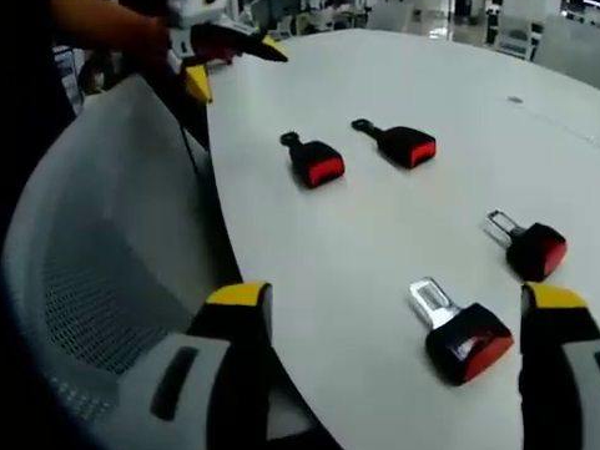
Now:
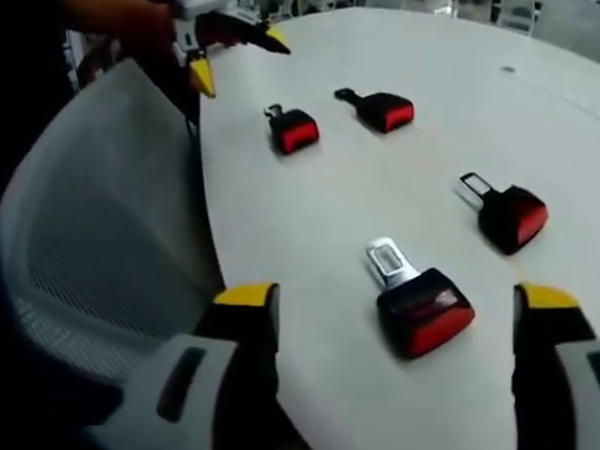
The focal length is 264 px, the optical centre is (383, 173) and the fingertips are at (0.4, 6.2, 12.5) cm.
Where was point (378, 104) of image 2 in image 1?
[401, 138]
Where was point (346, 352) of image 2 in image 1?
[390, 380]
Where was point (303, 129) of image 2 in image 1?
[329, 163]
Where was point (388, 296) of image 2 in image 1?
[437, 331]
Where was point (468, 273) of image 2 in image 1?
[500, 305]
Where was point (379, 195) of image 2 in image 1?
[412, 233]
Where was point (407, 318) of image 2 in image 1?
[455, 349]
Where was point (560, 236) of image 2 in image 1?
[578, 264]
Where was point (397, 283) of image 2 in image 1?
[443, 319]
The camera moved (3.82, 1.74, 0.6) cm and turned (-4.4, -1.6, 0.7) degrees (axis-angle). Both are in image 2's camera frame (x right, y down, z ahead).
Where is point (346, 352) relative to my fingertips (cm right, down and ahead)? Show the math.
Same point in image 1: (390, 380)
Lens distortion: too large to triangulate
Estimated depth ≈ 13.9 cm
Right of the camera ≈ -2.4 cm
Down from the camera ≈ 11.4 cm
Offset = (right, down, depth) - fingertips = (-2.4, 11.4, 13.9) - (0.4, 6.2, 12.5) = (-2.8, 5.2, 1.4) cm
Between the fingers? no
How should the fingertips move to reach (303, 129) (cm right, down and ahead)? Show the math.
Same point in image 1: (329, 163)
Lens distortion: too large to triangulate
Estimated depth ≈ 29.1 cm
Right of the camera ≈ -9.2 cm
Down from the camera ≈ -5.1 cm
Offset = (right, down, depth) - fingertips = (-9.2, -5.1, 29.1) - (0.4, 6.2, 12.5) = (-9.6, -11.3, 16.6) cm
Between the fingers? no
